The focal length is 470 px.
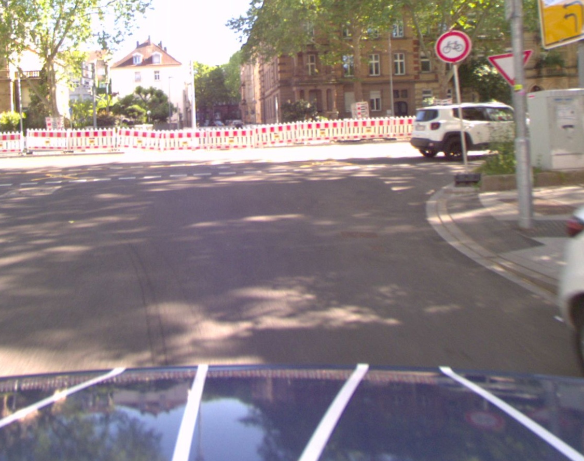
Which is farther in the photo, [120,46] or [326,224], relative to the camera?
[120,46]

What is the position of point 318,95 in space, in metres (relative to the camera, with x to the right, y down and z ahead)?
(2.47, -12.89, 44.81)

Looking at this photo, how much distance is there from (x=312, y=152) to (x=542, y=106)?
1153cm

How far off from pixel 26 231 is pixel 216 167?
876 centimetres

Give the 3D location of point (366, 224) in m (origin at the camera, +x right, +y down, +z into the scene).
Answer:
(1.08, -0.14, 7.68)

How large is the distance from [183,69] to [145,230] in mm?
73418

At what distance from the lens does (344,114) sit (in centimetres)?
4569

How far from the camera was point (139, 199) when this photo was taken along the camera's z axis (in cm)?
993

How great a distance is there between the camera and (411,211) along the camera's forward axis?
28.5ft

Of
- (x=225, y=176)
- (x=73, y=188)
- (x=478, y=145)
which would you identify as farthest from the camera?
(x=478, y=145)

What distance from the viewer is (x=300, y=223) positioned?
7.75 metres

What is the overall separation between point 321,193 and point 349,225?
2.74 metres

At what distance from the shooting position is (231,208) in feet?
29.0

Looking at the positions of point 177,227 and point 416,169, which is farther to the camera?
point 416,169

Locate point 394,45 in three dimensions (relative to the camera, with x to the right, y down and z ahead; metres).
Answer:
(9.97, -18.12, 46.40)

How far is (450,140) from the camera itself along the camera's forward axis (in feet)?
47.8

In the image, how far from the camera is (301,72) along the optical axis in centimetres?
4400

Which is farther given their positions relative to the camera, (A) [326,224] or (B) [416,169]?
(B) [416,169]

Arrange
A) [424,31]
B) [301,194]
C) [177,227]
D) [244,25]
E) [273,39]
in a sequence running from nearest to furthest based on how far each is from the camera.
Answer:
[177,227] → [301,194] → [273,39] → [244,25] → [424,31]

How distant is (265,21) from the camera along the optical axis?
32543 mm

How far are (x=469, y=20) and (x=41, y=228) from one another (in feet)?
161

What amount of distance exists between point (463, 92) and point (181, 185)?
1711 inches

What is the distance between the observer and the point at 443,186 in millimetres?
11167
